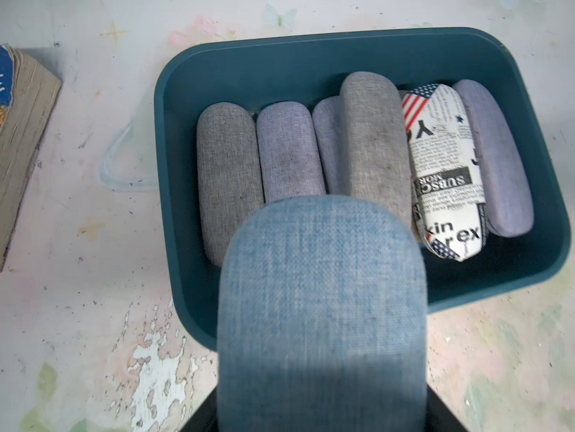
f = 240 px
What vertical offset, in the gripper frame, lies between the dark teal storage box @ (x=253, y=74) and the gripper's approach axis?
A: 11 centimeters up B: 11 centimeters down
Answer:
A
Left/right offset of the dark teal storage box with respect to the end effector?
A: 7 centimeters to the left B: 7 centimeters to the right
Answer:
A
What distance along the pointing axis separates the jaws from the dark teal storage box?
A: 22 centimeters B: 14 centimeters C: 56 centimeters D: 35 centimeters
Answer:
A
